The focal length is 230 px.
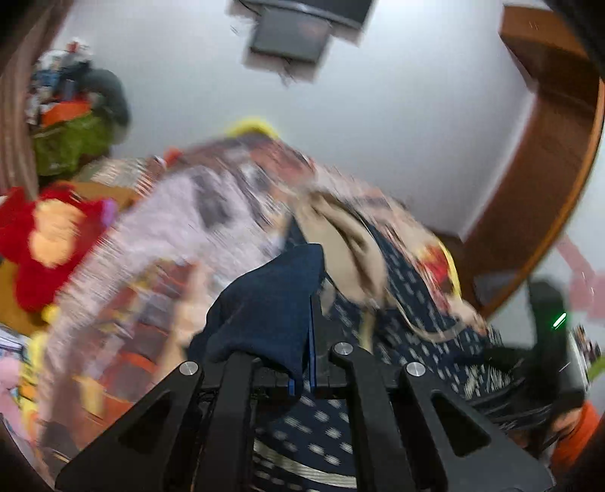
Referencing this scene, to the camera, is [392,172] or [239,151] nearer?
[239,151]

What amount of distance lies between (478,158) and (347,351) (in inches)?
86.45

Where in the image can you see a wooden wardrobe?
[548,159]

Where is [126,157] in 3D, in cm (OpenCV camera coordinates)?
(-119.7, -58.1, 114.7)

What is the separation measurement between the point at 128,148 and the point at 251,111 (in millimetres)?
869

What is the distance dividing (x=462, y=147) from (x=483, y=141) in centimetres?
26.4

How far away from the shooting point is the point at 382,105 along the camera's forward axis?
1.210 metres

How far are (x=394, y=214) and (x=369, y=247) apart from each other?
0.301 metres

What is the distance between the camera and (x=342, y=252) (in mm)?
366

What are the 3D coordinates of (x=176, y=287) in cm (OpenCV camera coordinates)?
(-18.0, 6.3, 29.1)

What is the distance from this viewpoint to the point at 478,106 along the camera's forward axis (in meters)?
1.169

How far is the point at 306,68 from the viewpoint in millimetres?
1027

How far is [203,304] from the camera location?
297mm

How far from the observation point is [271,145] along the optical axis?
0.623m

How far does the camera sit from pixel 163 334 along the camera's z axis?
244 millimetres

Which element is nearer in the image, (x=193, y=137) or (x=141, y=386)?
(x=141, y=386)

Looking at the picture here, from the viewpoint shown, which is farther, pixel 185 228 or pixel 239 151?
pixel 239 151

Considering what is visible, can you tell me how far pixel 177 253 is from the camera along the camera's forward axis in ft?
1.119

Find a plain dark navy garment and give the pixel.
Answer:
(265, 303)
